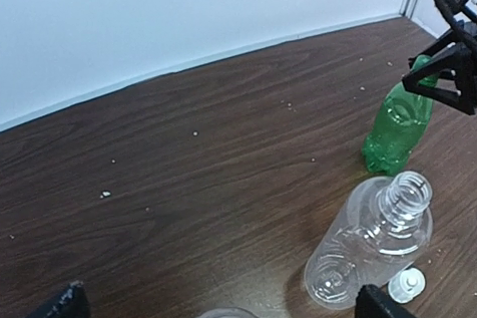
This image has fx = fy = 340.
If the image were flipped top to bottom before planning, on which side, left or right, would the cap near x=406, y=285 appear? right
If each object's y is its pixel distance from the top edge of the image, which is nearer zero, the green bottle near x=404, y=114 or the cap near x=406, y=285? the green bottle
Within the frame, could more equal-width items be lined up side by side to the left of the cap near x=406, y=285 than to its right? yes
